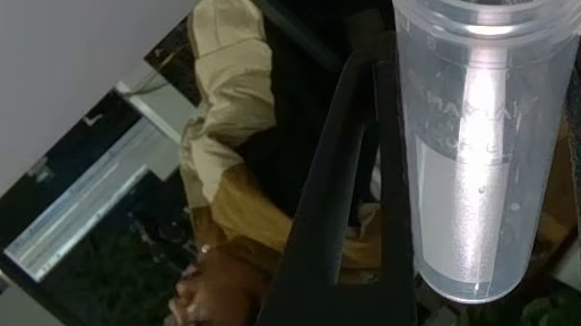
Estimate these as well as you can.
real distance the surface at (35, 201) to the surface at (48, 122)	2.66 metres
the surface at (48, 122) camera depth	0.68 metres
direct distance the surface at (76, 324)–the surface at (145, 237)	0.40 metres
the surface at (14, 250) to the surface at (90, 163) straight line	0.44 metres
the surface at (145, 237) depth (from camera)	3.13 metres
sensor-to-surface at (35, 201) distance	3.21 metres
